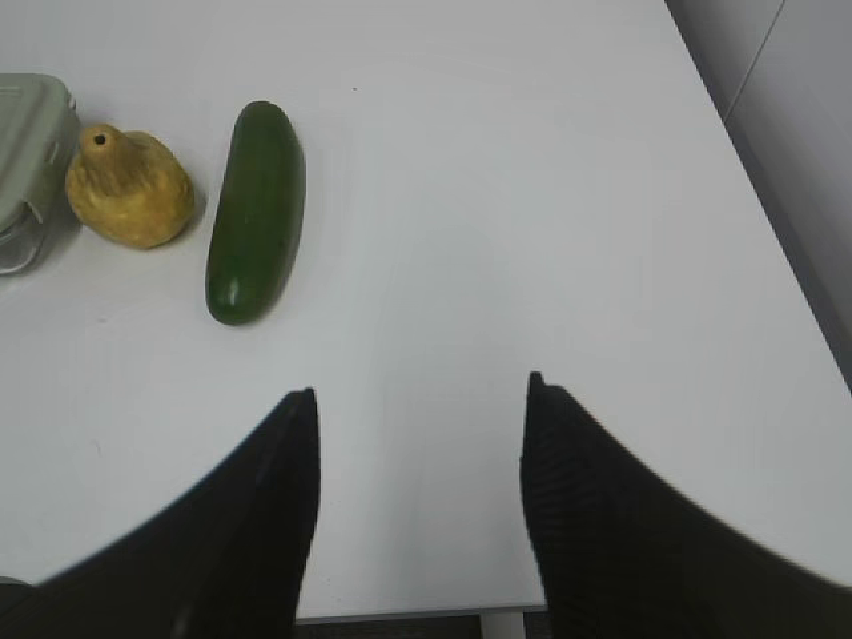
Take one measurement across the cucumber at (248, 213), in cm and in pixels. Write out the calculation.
Real size ≈ 5.3 cm
Edge pixels: (217, 207), (301, 224)
Size in pixels = √((301 − 217)² + (224 − 207)²) = 86 px
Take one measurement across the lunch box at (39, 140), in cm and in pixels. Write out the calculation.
Real size ≈ 11.8 cm
Edge pixels: (39, 75), (39, 254)
Size in pixels = 254 − 75 = 179 px
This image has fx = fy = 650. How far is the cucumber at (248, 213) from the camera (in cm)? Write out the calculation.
Depth = focal length × real size / size in pixels = 650 × 5.3 / 86 = 40.1 cm
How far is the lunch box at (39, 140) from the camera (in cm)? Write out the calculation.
Depth = focal length × real size / size in pixels = 650 × 11.8 / 179 = 42.8 cm
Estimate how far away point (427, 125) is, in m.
0.50
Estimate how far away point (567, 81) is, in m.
0.54
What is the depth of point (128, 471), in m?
0.34
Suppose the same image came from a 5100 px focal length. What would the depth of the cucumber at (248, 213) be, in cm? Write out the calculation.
Depth = focal length × real size / size in pixels = 5100 × 5.3 / 86 = 314.3 cm
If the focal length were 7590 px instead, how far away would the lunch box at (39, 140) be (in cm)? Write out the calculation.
Depth = focal length × real size / size in pixels = 7590 × 11.8 / 179 = 500.3 cm
